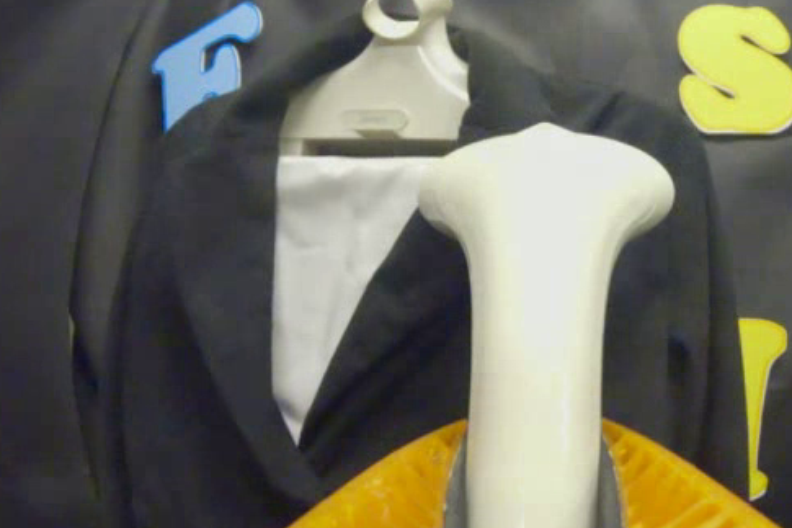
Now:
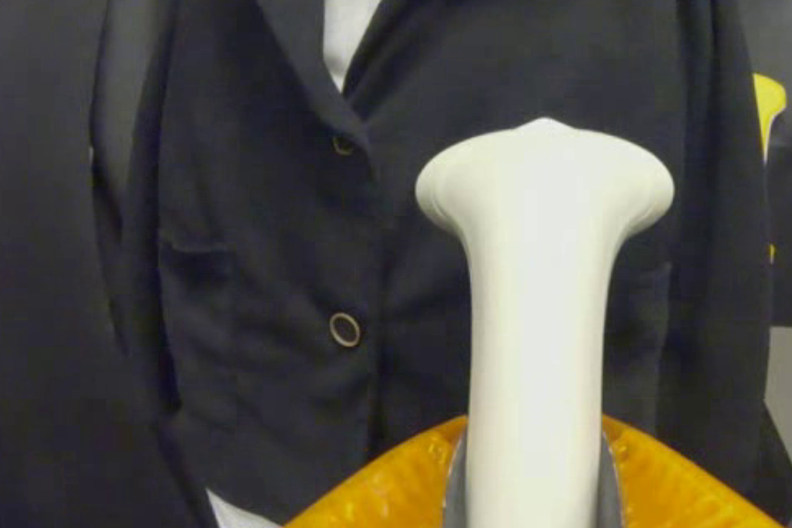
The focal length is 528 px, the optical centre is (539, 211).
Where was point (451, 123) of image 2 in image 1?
hidden
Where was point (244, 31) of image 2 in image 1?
[186, 356]
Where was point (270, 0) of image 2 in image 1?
[210, 341]
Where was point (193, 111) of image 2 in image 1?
[147, 419]
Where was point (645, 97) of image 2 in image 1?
hidden
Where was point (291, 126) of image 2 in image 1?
[245, 479]
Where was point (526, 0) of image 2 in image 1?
hidden
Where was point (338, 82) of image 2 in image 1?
[291, 436]
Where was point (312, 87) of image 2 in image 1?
[262, 453]
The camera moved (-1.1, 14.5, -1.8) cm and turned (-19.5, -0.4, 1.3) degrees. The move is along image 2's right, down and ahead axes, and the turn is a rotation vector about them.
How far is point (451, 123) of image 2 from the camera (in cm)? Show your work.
Match in image 1: hidden, so can't triangulate
Depth ≈ 28.8 cm
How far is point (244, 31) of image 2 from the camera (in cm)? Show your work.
Match in image 1: (186, 356)
Lens distortion: too large to triangulate
Depth ≈ 28.0 cm
